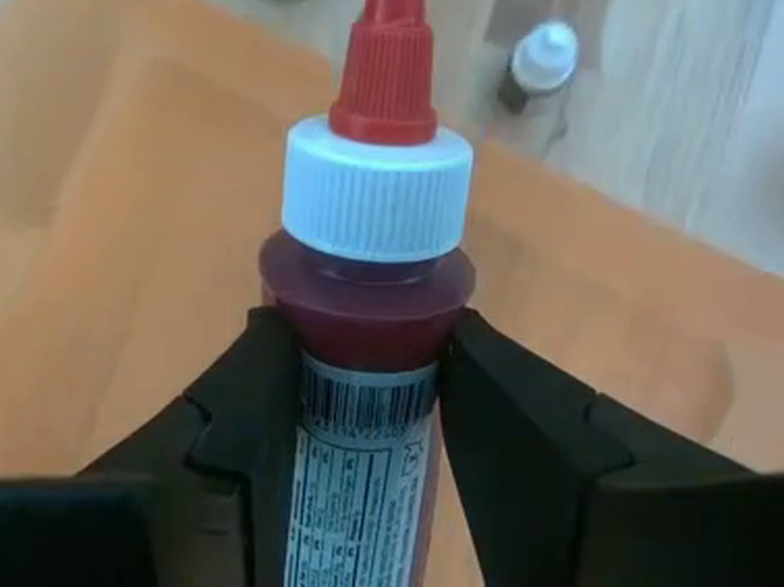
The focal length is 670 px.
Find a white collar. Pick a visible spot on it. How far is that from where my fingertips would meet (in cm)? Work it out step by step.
Where the fingertips would meet: at (366, 332), depth ≈ 10.9 cm
White collar: at (378, 198), depth ≈ 8.9 cm
Ahead = object depth - fingertip depth = 8.9 - 10.9 = -2.0 cm
Right of the fingertips ≈ 0.0 cm
Down from the fingertips ≈ -2.1 cm
Total distance = √(ahead² + right² + down²) = √((-2.0)² + 0.0² + (-2.1)²) = 2.9 cm
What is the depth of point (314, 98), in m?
0.244
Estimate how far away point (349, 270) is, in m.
0.094
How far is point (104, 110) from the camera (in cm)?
25.7
